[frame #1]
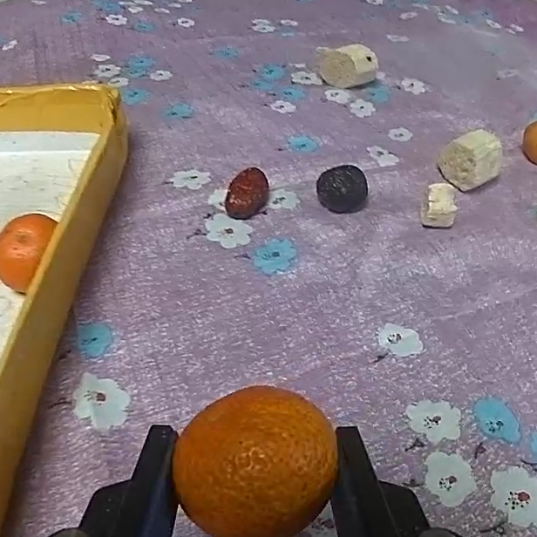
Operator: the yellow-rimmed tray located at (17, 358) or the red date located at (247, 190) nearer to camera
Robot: The yellow-rimmed tray
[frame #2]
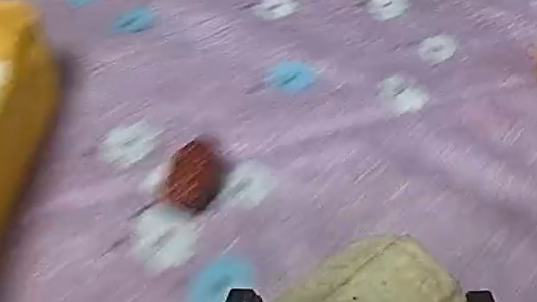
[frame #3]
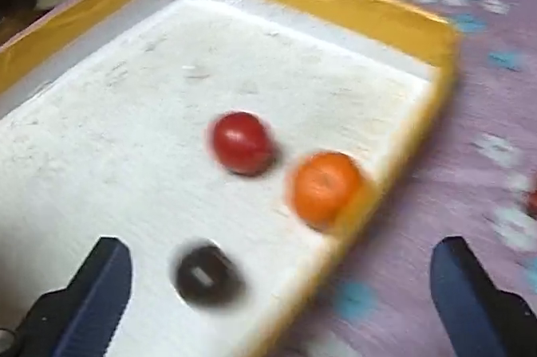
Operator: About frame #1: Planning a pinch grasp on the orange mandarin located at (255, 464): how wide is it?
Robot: Approx. 3.4 cm
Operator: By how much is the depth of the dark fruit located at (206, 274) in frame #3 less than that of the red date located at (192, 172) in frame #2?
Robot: 2.8 cm
